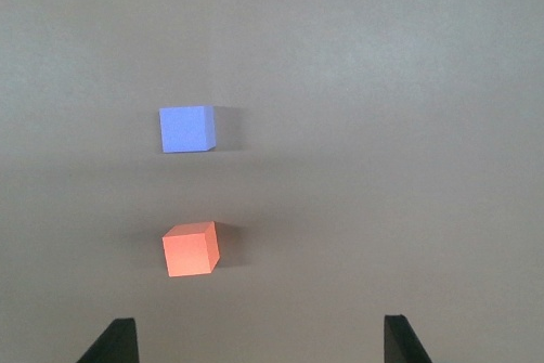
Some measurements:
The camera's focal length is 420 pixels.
The gripper-frame vertical offset from the gripper line to the blue block comes out to 6.5 centimeters up.
Depth-wise, along the approach, the blue block lies in front of the fingers by 40.8 centimeters.
With respect to the fingers, the blue block is located on the left.
